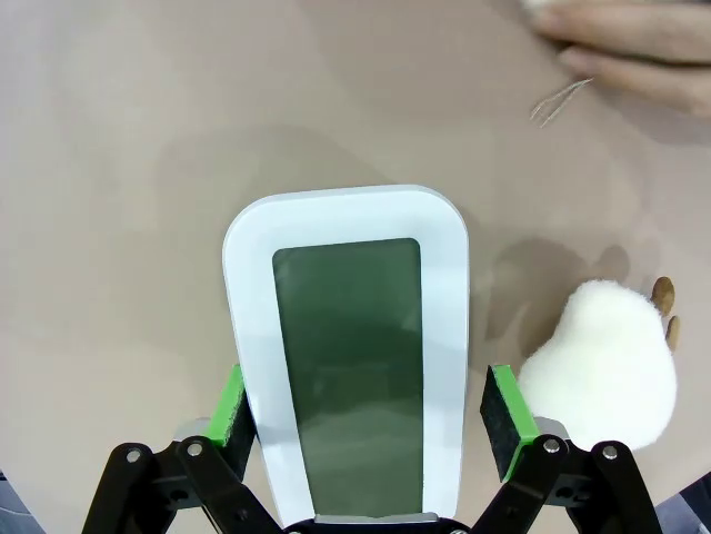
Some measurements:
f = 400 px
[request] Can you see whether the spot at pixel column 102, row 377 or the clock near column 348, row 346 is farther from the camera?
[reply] spot at pixel column 102, row 377
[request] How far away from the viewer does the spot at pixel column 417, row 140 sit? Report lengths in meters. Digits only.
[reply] 0.145
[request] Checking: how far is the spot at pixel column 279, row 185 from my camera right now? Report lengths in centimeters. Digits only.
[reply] 14.8
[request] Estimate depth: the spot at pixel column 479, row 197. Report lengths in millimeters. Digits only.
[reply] 151
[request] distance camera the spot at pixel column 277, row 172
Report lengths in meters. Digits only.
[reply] 0.146
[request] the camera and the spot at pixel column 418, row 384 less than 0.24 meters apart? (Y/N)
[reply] Y.
